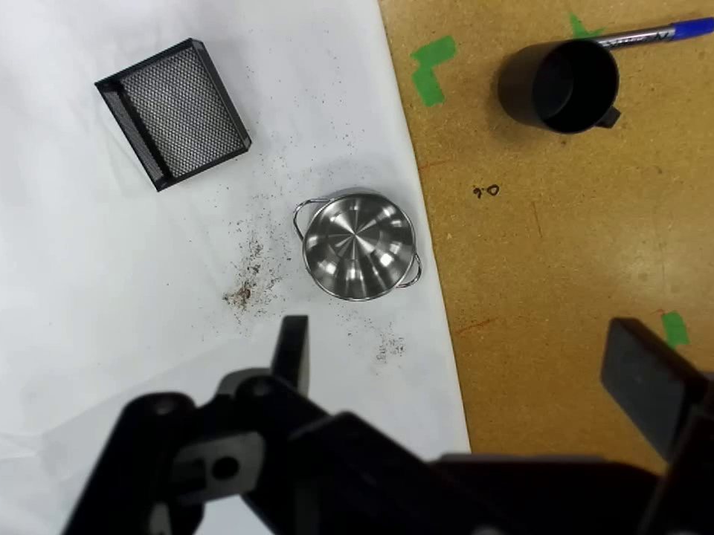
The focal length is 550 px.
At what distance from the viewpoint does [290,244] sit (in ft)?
2.067

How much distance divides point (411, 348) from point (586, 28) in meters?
0.413

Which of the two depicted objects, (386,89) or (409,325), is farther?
(409,325)

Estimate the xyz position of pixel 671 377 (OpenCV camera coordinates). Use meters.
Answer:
(0.073, 0.026, 0.127)

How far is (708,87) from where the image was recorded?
2.029 ft

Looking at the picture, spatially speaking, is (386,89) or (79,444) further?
(79,444)

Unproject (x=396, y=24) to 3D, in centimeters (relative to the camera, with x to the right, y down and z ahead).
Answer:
(4.0, -25.2, 56.6)

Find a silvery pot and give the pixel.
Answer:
[358, 246]

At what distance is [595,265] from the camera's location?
680mm

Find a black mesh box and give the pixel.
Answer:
(180, 114)

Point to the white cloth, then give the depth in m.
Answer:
[106, 261], 0.616 m

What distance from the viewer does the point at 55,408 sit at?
0.668 meters

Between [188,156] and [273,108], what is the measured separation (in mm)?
106

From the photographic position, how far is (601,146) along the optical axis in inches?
24.78

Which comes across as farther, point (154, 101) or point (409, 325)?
point (409, 325)

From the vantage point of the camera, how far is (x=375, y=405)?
70.8cm

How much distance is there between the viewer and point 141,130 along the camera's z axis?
566 millimetres

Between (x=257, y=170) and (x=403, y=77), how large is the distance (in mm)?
187

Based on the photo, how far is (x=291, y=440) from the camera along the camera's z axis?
93mm

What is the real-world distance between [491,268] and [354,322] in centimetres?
18.0
